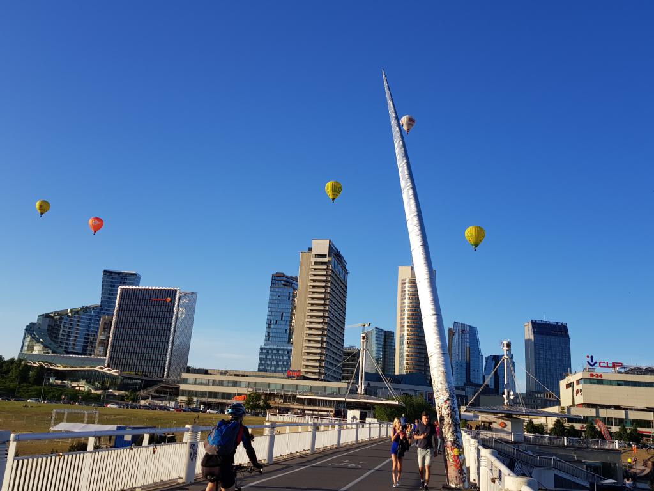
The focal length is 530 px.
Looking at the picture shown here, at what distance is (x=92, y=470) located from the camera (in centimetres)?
962

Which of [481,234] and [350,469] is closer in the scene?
[350,469]

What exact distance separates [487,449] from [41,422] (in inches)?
2285

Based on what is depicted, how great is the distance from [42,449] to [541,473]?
28.3 m

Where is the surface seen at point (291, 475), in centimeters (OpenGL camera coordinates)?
(-102, -659, -1526)

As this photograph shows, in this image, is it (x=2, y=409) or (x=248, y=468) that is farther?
(x=2, y=409)

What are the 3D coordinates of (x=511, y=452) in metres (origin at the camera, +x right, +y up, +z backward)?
(12.35, -13.84, -35.50)

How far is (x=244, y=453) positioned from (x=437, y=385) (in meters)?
6.74

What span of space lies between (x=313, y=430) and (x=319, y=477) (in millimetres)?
7810

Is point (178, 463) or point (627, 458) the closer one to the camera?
point (178, 463)

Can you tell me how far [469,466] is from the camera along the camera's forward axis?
18.9m

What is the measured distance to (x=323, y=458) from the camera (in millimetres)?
20969

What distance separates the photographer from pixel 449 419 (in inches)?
512

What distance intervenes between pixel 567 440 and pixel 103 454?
195ft

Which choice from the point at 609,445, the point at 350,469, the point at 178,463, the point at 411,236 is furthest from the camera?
the point at 609,445

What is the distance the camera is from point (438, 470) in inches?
829

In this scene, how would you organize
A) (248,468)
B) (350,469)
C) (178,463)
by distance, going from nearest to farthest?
(248,468), (178,463), (350,469)

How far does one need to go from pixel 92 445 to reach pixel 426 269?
29.0 ft

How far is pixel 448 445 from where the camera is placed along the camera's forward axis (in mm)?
12812

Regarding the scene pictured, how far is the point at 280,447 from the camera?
19250 mm

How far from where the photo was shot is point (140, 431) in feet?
34.8

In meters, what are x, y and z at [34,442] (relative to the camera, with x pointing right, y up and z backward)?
(-19.73, -13.27, -35.81)

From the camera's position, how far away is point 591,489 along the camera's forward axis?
41156 mm
